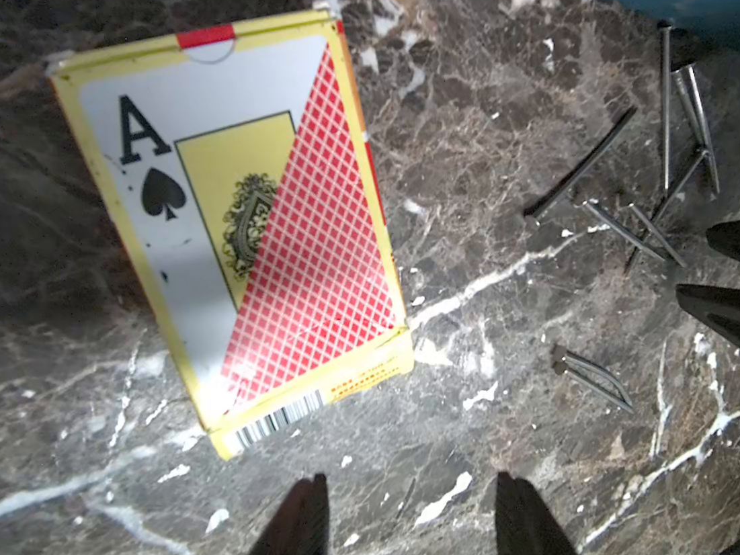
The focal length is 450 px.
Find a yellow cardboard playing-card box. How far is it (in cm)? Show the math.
Position in the image: (218, 121)
Edges: (187, 32), (347, 395)
Size in the image = √((347 - 187)² + (395 - 32)²) = 397 px
Real size ≈ 10.2 cm
Depth = focal length · real size / size in the image = 450 · 10.2 / 397 = 11.6 cm
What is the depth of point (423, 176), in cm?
16.1
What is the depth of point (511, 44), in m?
0.17
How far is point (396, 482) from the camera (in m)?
0.18
